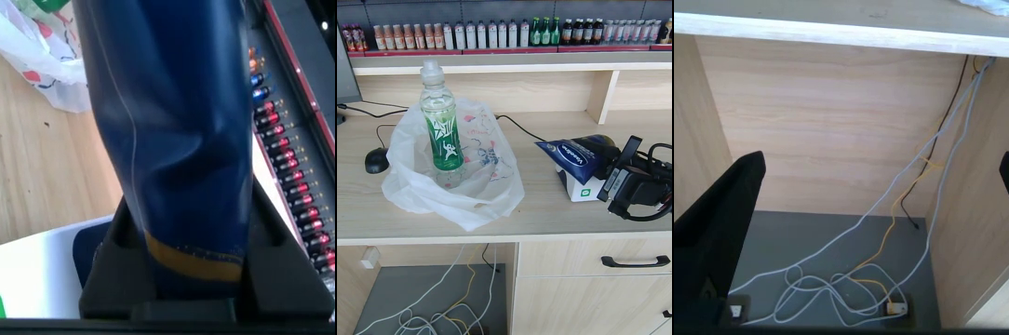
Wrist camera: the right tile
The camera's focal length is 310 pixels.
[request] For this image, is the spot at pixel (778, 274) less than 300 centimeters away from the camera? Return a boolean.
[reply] True
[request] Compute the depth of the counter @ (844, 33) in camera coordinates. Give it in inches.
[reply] About 9.2 inches
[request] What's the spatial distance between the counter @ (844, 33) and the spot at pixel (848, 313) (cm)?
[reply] About 111.3 centimeters
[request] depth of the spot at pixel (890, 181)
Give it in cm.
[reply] About 124.6 centimeters
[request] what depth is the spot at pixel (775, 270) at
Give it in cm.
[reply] About 125.8 centimeters
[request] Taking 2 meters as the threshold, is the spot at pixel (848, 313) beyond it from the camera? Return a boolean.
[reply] False
